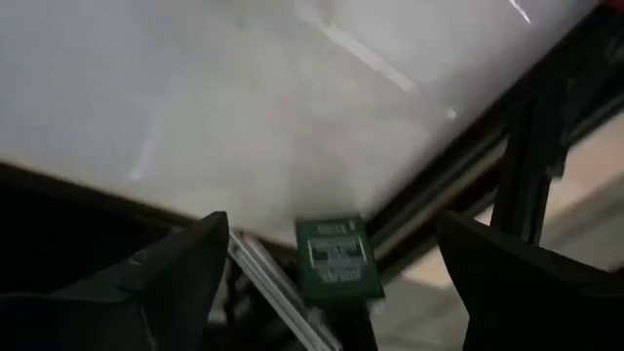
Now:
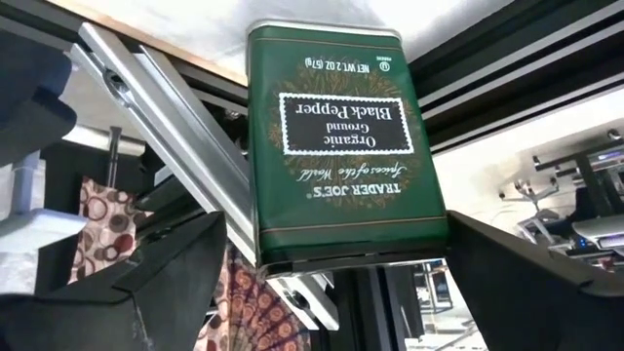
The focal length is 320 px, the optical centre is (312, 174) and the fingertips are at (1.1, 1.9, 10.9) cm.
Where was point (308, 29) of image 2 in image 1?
[320, 219]
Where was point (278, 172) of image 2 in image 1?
[310, 273]
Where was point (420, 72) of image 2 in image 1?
[374, 224]
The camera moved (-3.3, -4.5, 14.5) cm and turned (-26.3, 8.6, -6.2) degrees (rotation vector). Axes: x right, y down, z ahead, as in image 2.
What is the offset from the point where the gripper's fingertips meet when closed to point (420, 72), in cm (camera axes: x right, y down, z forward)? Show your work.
Same point in image 1: (374, 224)
Lens distortion: small
Without the rotation = (374, 224) rotated by (26.3, -8.6, 6.2) degrees = (328, 78)
Parallax in x = 328 − 420 = -92 px
Pixels from centre = 328 − 312 = 16 px
Depth = (focal length × move right − pixels from centre × move ahead) / parallax = (320 × (-3.3) − 16 × 14.5) / (-92) = (-1056 − 232) / (-92) = -1288 / (-92) = 14.0 cm
Right of the camera = (x − centre x) × depth / focal length = (420 − 312) × 14.0 / 320 = 4.7 cm
Down from the camera = (y − centre y) × depth / focal length = (72 − 174) × 14.0 / 320 = -4.5 cm
From the fingertips = (right, down, depth) − fingertips = (4.7, -4.5, 14.0) − (1.1, 1.9, 10.9) = (3.6, -6.4, 3.1) cm
Would closing now pinch that exact spot? no
